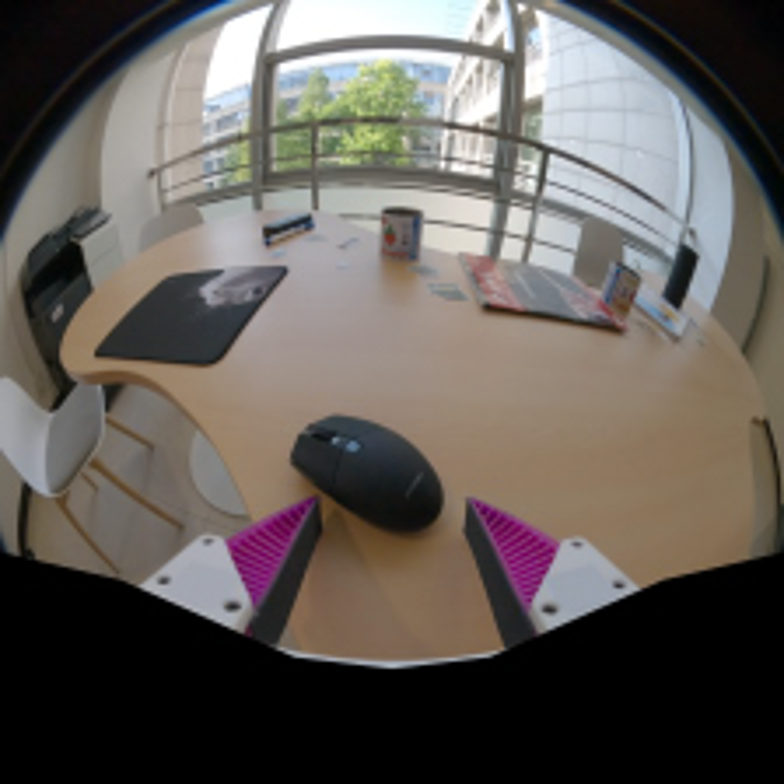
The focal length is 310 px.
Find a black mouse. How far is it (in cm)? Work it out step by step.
Position in the image: (365, 467)
Edges: (346, 508), (395, 435)
Apparent size = √((395 - 346)² + (508 - 435)²) = 88 px
Real size ≈ 5.7 cm
Distance from the camera = focal length · real size / apparent size = 310 · 5.7 / 88 = 20.1 cm
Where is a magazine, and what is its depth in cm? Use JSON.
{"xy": [533, 288], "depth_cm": 44.7}
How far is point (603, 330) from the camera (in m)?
0.389
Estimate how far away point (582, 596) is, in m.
0.061
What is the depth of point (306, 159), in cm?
138.9
